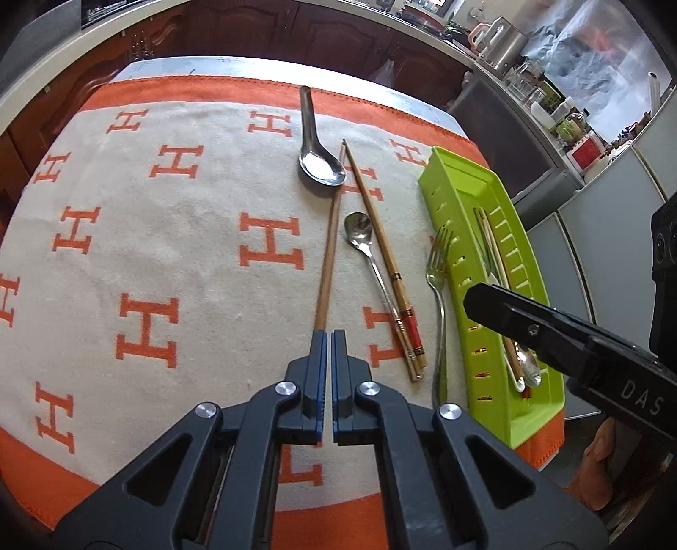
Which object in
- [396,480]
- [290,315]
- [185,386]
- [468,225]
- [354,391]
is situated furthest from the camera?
[468,225]

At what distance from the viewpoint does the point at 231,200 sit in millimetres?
192

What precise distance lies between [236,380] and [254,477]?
0.109m

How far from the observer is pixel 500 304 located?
9.8cm

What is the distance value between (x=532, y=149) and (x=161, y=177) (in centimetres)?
88.7

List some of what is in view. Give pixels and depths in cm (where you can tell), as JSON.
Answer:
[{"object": "small teaspoon", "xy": [363, 241], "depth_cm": 21.0}, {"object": "orange-patterned cloth", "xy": [169, 253], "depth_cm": 15.8}, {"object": "broad metal soup spoon", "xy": [317, 160], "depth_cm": 23.9}, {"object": "dark wooden chopstick", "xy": [328, 253], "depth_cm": 19.5}, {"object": "red band", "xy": [412, 328]}]

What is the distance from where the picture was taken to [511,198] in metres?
0.647

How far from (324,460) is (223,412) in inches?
4.12

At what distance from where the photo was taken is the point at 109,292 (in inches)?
5.14

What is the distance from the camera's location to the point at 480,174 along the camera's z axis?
0.282m

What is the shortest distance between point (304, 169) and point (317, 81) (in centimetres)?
23.4

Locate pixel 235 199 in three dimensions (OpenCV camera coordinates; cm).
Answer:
(-7.7, -5.3, 19.3)

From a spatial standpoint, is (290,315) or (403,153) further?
(403,153)

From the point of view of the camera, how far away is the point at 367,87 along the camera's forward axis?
1.232ft

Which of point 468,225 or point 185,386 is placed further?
point 468,225

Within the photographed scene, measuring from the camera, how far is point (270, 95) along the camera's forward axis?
27.5 centimetres

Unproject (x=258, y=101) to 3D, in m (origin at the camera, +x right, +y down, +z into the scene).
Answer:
(-0.088, -0.199, 0.261)

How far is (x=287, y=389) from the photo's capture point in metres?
0.077
